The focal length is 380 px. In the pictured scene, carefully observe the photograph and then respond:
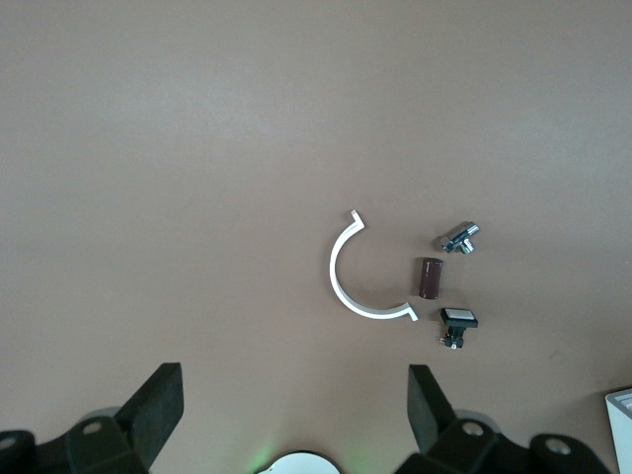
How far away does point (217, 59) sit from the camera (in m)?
0.567

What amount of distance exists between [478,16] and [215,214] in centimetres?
48.6

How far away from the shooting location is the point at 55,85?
586mm

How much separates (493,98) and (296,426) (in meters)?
0.628

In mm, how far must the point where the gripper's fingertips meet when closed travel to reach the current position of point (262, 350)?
513

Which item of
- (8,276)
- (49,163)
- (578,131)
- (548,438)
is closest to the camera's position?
(548,438)

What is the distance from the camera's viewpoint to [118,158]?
0.603 metres

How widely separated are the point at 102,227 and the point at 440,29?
60.8 centimetres

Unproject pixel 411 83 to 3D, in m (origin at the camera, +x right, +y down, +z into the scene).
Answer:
(0.136, -0.232, 0.561)

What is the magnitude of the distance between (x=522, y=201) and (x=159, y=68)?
0.590 m

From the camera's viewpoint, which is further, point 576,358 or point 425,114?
point 576,358

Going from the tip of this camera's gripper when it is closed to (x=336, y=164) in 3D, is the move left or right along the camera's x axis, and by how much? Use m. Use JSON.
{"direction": "right", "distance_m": 0.037}

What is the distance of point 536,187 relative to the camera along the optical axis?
581mm

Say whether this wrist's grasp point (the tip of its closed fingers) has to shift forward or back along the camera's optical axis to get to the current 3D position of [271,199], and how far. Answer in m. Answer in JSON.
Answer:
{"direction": "forward", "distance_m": 0.440}

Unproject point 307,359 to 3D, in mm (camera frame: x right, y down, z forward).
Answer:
(-20, 203, 654)

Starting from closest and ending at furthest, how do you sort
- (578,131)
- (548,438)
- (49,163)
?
(548,438)
(578,131)
(49,163)

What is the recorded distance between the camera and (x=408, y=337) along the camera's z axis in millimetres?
637

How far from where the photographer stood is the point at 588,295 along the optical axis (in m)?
0.609

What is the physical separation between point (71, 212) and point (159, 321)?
22.9 centimetres

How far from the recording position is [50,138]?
1.975ft

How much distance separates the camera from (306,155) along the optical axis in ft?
1.931

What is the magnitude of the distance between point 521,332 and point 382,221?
0.297 meters

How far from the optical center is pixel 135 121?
591 mm

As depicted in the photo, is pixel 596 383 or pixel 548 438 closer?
pixel 548 438

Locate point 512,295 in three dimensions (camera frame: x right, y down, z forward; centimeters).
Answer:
(31.2, 8.8, 61.5)

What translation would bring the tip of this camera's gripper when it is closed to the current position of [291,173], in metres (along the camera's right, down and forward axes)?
(-0.032, -0.168, 0.430)

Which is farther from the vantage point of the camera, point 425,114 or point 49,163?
point 49,163
